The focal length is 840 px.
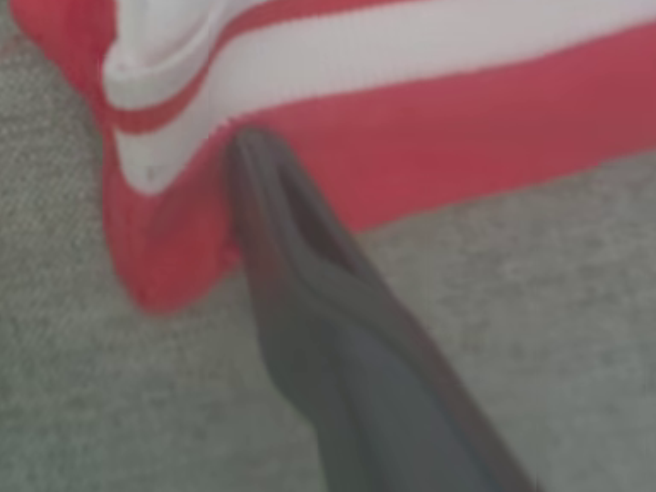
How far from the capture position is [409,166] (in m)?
0.110

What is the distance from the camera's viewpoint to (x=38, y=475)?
0.332 feet

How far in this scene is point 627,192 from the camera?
120 millimetres

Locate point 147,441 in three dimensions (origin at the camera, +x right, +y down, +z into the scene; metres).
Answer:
(-0.022, 0.024, 0.105)

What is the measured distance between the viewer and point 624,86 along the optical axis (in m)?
0.115

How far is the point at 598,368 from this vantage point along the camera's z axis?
0.122m

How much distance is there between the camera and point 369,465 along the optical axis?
7.4 centimetres

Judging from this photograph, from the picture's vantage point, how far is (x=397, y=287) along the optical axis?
0.369 feet

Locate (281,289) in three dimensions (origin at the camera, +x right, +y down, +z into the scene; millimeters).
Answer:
(-5, 4, 85)

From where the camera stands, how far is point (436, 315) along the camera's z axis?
0.375 ft

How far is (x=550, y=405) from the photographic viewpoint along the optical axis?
0.121m

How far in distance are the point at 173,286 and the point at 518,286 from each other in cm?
4.4

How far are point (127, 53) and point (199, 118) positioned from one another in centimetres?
1.2

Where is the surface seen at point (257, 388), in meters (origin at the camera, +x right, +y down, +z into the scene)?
(-0.009, 0.017, 0.108)
